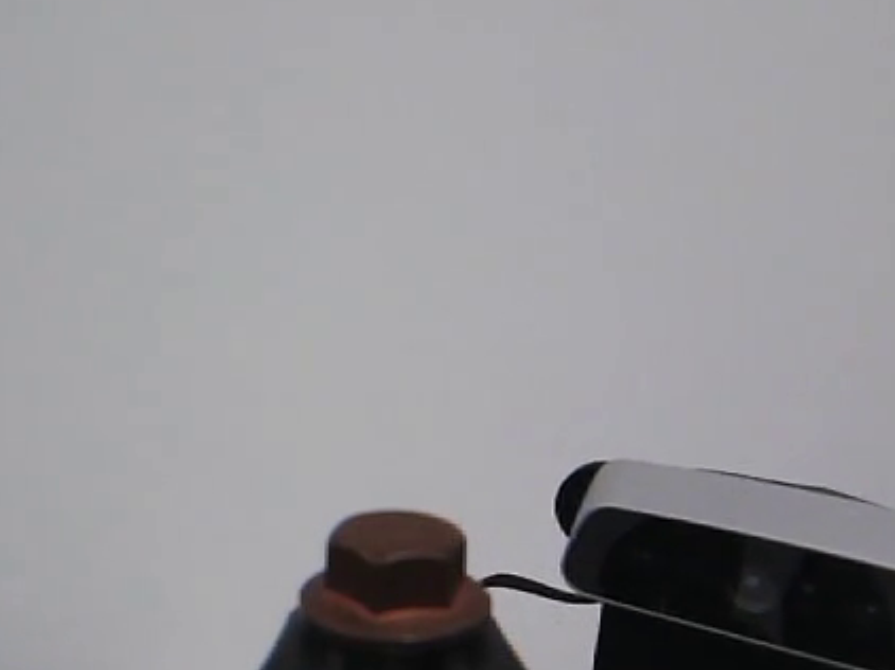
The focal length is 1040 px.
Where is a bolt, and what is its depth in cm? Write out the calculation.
Position in the image: (395, 569)
Opposite edges: (325, 561), (465, 561)
Span in the image = 465 - 325 = 140 px
Real span ~ 1.5 cm
Depth = focal length * real span / span in the image = 1040 * 1.5 / 140 = 11.1 cm
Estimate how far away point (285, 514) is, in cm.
69.7
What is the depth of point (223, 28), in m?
0.611
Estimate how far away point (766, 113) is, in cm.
56.3
